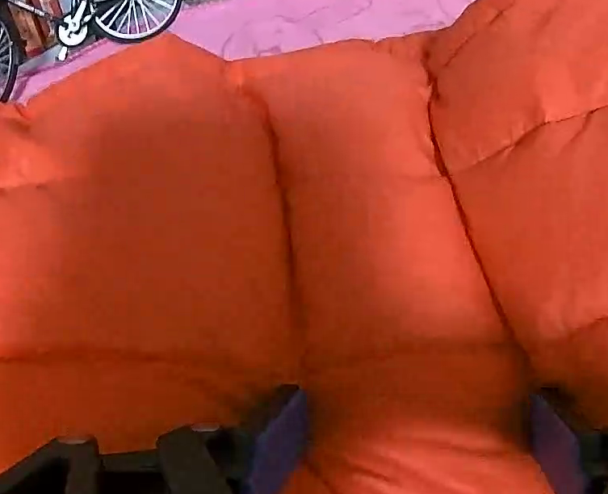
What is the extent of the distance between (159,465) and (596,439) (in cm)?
7.4

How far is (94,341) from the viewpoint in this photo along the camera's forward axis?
0.462ft

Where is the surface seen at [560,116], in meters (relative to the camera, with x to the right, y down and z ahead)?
(0.070, -0.037, 0.154)

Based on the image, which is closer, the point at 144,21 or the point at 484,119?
the point at 484,119

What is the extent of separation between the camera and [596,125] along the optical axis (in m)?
0.149

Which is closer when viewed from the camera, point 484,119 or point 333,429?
point 333,429

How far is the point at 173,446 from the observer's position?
94 mm

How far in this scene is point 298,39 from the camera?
1.089ft

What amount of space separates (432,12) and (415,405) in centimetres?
26.9

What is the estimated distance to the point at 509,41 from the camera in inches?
6.75

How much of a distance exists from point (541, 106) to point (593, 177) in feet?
0.089

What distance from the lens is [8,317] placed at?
14.3 cm

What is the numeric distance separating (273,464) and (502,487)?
0.053 metres

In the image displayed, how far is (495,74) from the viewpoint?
17.0 cm

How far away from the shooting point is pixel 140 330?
14.3cm

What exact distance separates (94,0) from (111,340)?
284mm

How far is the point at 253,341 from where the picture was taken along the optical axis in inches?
5.84

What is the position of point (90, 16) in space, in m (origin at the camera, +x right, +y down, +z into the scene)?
(-0.140, -0.143, 0.346)

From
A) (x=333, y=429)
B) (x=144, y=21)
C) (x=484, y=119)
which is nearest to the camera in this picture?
(x=333, y=429)

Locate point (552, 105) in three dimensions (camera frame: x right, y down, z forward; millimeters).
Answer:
(68, -40, 155)

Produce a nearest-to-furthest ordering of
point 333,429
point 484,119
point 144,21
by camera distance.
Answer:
point 333,429 < point 484,119 < point 144,21
